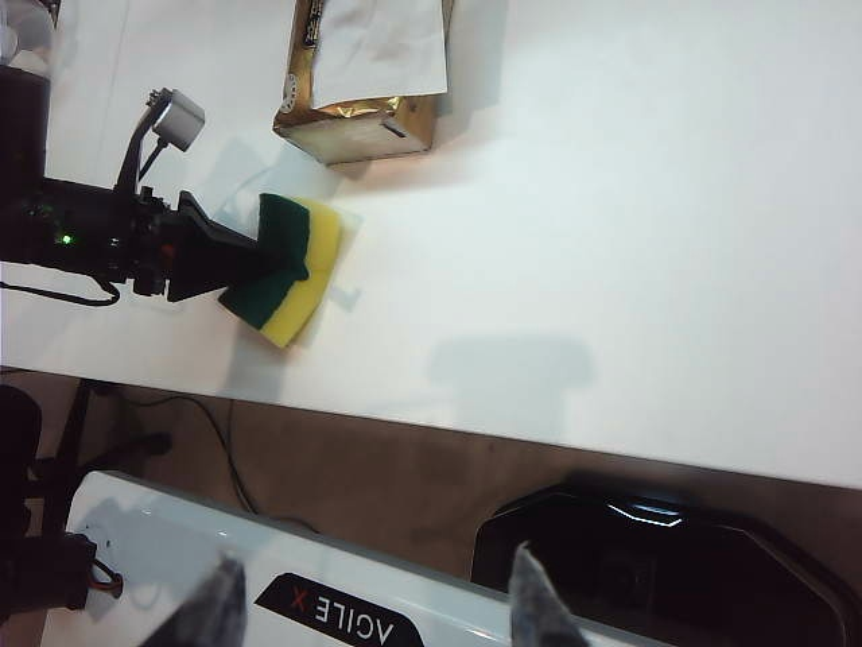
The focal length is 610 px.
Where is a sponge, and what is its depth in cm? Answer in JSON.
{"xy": [301, 229], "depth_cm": 42.6}
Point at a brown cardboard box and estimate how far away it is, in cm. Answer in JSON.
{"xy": [364, 128], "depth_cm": 38.2}
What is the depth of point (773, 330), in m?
0.273
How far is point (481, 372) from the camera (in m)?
0.353
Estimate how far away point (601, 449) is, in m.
0.307
